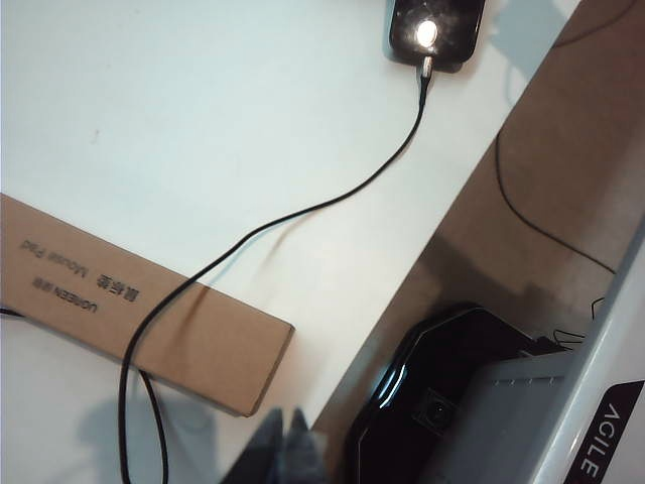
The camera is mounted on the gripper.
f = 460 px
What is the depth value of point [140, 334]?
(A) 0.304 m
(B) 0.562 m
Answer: A
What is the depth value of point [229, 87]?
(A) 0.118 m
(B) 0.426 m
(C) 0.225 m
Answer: B
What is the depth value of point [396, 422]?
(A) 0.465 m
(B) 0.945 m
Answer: B
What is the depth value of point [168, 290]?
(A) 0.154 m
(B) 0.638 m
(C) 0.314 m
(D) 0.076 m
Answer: C
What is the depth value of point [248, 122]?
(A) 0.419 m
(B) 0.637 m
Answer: A
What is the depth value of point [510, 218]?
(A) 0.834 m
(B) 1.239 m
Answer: B
